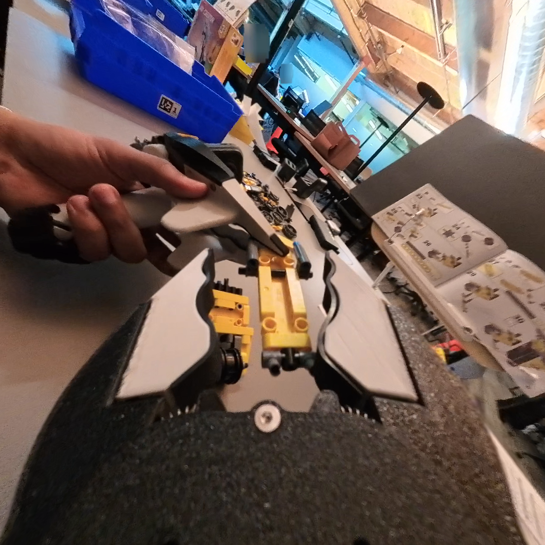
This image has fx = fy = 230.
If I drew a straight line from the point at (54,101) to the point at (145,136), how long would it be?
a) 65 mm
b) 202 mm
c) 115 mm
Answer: c) 115 mm
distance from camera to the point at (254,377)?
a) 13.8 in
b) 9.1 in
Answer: b) 9.1 in
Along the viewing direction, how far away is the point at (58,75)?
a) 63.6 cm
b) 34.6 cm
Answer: b) 34.6 cm
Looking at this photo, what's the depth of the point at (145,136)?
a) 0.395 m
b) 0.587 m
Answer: a) 0.395 m
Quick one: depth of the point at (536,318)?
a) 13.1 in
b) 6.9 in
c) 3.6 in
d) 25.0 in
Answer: a) 13.1 in
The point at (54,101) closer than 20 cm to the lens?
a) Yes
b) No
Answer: b) No
